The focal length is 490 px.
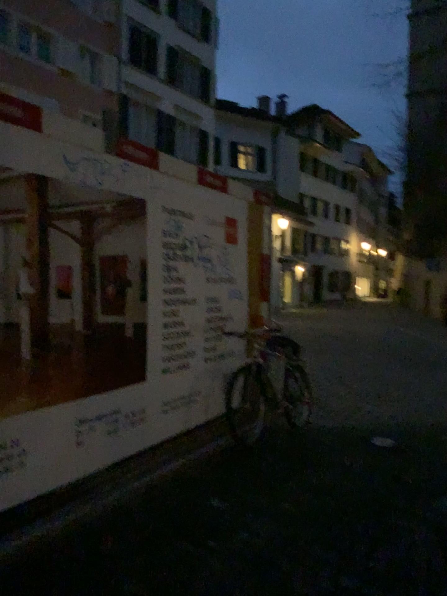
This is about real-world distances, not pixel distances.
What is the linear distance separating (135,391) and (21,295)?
3.75 feet

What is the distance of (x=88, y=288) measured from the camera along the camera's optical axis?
3006mm

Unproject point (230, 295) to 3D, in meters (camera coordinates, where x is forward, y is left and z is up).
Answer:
(4.48, -0.07, -0.04)

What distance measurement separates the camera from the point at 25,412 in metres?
2.63

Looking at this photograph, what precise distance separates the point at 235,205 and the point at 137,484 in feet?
8.20

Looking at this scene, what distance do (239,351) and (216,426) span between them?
0.71 metres

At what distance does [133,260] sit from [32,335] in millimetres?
922

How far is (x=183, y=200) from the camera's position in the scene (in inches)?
152

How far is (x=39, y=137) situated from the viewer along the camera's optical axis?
2.72 m

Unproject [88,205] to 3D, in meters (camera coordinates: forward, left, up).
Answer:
(3.06, 0.83, 0.54)

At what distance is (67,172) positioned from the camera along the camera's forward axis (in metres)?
2.86

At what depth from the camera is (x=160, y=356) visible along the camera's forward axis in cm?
368

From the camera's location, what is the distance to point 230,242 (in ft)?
14.6

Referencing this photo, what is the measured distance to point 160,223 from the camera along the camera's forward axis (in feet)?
12.0

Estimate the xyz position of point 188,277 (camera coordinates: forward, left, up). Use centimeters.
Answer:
(398, 27, 12)

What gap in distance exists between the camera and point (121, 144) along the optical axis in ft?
11.0
